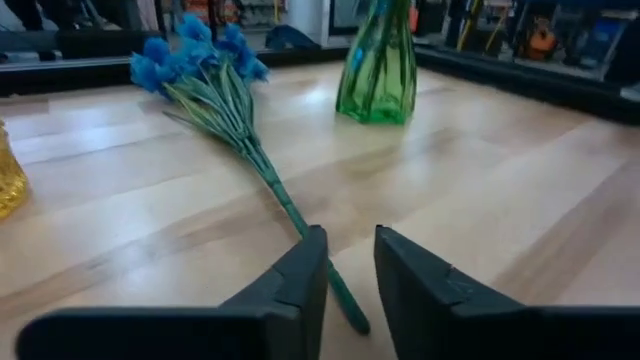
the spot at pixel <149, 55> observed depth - 287 mm
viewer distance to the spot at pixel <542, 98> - 374 mm
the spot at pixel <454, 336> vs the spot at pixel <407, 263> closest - the spot at pixel <454, 336>
